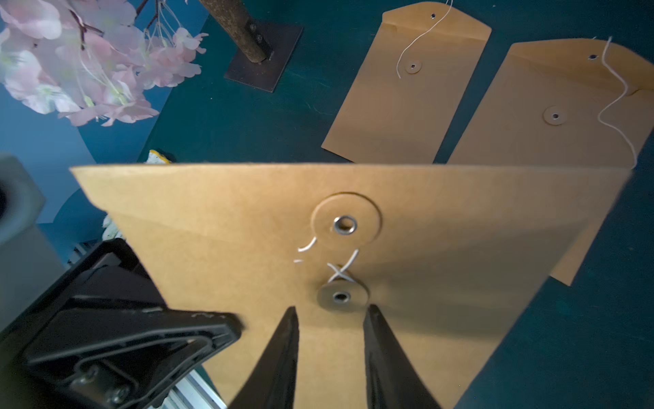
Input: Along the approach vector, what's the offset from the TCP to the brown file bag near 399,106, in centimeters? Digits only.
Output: 32.4
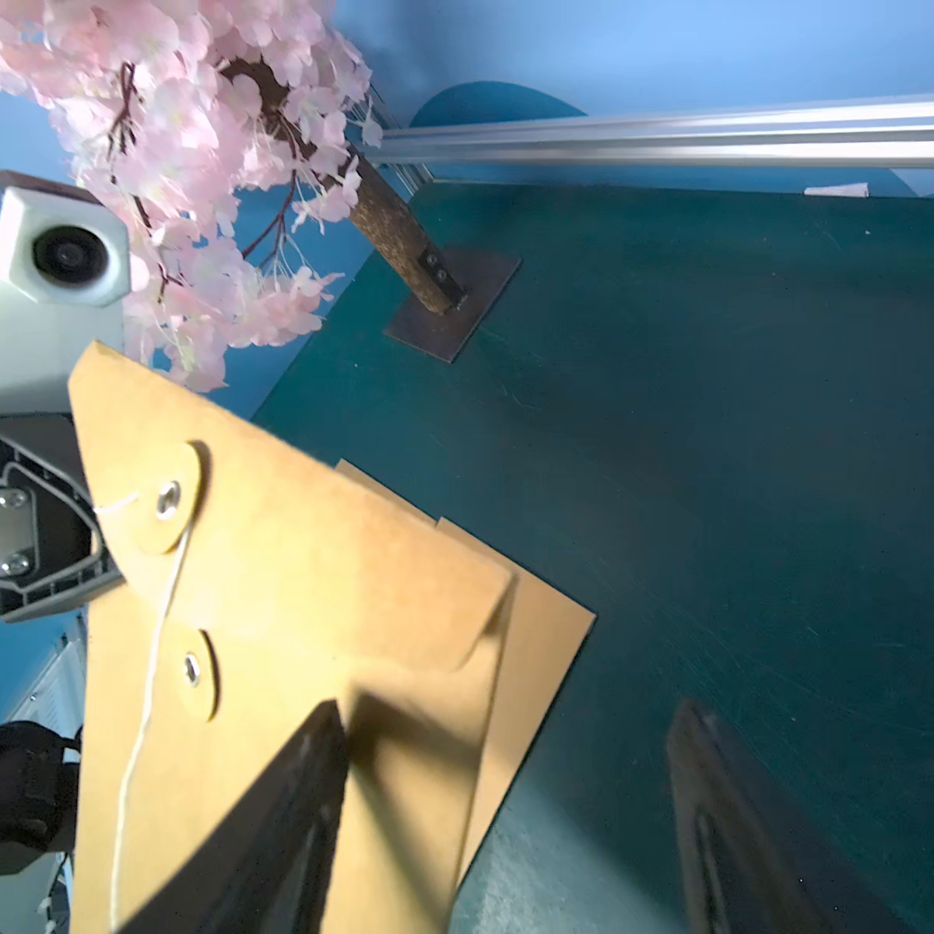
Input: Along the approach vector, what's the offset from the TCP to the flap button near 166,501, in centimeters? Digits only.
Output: 4.3
